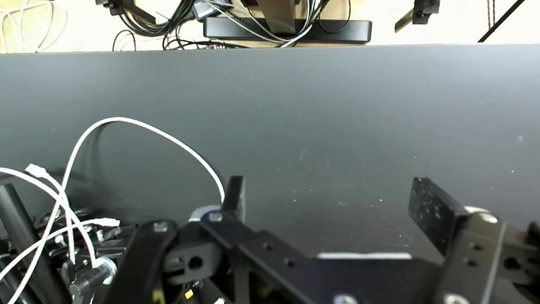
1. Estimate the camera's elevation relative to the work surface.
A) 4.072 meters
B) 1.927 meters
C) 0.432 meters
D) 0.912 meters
C)
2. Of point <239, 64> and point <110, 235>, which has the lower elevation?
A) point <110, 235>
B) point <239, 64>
B)
